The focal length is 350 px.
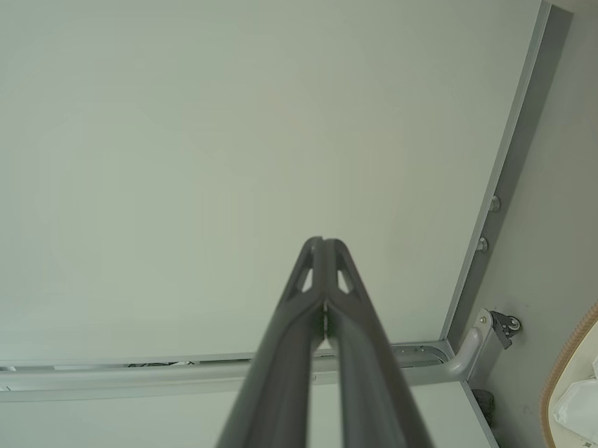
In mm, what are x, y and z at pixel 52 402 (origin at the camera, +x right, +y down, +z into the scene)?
(-537, 389, 752)

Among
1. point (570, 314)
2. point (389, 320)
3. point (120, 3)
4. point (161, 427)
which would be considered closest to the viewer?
point (120, 3)

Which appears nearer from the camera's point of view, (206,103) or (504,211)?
(206,103)

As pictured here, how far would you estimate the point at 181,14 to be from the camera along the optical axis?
0.525 meters

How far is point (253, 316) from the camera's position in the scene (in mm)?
846

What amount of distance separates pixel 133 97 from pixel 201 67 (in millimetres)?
127

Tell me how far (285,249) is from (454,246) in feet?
1.263

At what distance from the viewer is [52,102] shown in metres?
0.570

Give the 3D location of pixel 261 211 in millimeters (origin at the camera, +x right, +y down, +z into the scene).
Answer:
(-75, -26, 704)

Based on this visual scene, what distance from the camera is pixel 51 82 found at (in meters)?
0.556

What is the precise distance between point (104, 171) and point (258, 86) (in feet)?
1.057

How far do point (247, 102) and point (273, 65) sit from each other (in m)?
0.076

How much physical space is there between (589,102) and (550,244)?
256 mm

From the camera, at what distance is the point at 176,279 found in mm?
772

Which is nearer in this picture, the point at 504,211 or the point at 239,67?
the point at 239,67

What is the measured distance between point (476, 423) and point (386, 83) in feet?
2.380

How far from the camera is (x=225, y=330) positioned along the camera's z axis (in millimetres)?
862

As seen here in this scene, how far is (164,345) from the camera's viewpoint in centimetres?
87.2

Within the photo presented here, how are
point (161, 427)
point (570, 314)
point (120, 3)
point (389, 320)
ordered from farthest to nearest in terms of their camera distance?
point (389, 320), point (161, 427), point (570, 314), point (120, 3)

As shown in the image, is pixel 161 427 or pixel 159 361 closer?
pixel 161 427

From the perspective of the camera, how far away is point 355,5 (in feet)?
1.723

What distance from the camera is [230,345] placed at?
0.889 metres

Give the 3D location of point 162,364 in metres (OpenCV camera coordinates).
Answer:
(-0.352, 0.365, 0.901)
